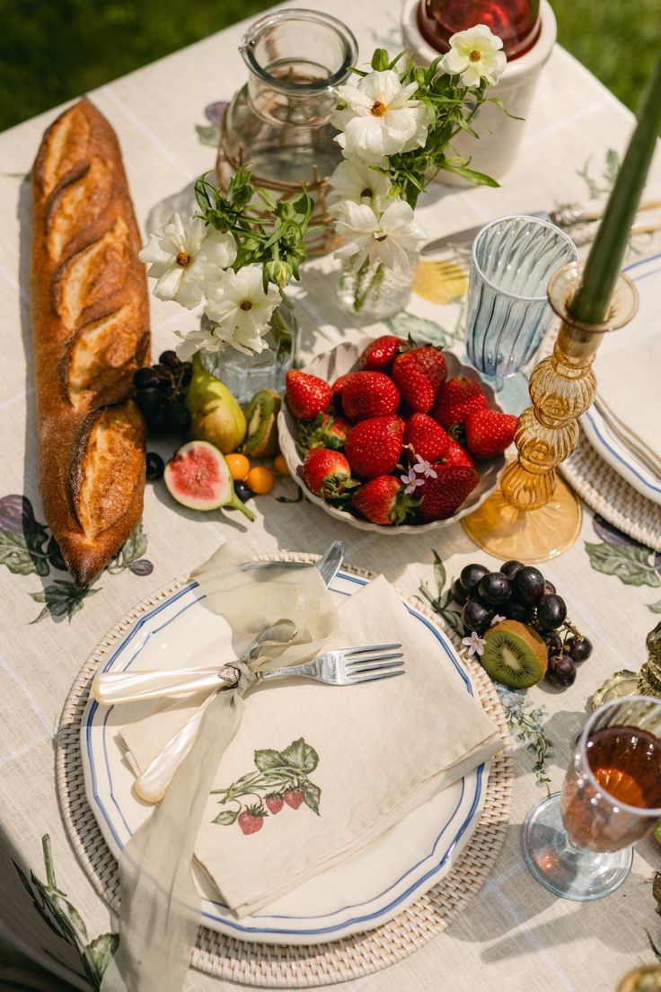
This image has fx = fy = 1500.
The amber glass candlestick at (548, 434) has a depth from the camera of 105 cm.
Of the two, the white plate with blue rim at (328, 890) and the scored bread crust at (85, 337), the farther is the scored bread crust.
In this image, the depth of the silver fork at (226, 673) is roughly 98 cm.
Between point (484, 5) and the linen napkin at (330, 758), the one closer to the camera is the linen napkin at (330, 758).
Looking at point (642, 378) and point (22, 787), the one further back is point (642, 378).
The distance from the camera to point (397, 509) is 105 cm.
